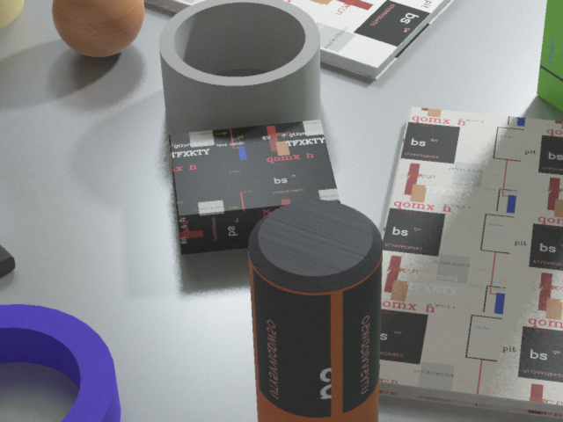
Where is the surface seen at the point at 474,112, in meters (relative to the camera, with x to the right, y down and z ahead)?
(0.111, -0.056, 0.824)

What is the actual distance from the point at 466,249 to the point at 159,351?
0.17 meters

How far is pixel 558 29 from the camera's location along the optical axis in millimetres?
810

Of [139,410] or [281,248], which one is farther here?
[139,410]

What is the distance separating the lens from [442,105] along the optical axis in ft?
2.77

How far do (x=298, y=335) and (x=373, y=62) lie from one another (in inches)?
13.27

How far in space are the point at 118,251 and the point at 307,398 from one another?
0.675 feet

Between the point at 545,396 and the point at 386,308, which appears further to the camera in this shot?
the point at 386,308

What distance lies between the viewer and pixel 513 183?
77.5cm

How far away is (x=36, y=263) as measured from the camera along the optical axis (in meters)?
0.75

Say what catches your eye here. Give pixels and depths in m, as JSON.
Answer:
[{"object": "box", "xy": [244, 179], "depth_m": 0.755}]

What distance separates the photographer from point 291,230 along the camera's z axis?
1.849ft

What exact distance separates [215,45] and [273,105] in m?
0.09

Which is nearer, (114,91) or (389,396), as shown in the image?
(389,396)

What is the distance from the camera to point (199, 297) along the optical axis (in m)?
0.73

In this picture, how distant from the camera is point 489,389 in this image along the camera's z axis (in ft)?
2.18

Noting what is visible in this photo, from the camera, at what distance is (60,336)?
676 millimetres

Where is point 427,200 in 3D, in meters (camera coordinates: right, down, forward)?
(0.078, -0.005, 0.766)
